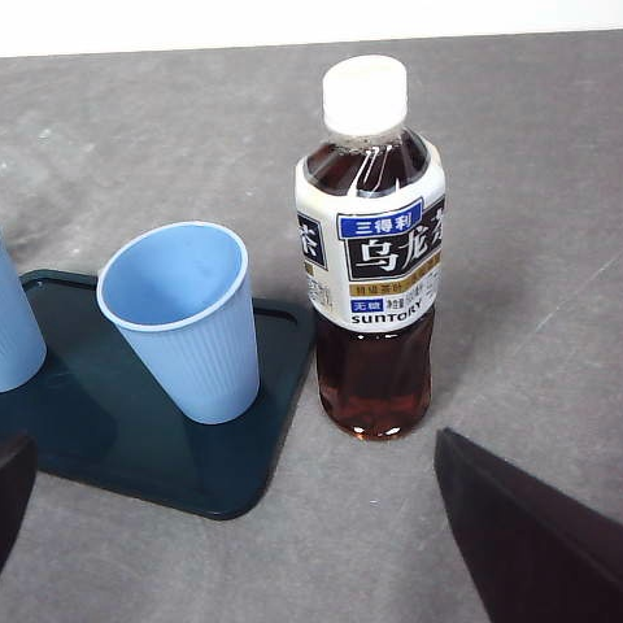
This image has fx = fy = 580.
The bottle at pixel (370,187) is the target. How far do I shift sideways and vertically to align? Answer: Right: 5.0 centimeters, then up: 3.6 centimeters.
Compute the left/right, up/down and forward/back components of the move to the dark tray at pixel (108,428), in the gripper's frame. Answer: Left: 8.2 centimeters, then down: 13.5 centimeters, then forward: 21.9 centimeters.
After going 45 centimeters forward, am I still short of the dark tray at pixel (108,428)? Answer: No.
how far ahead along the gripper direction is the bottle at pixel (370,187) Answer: 11.7 centimeters.
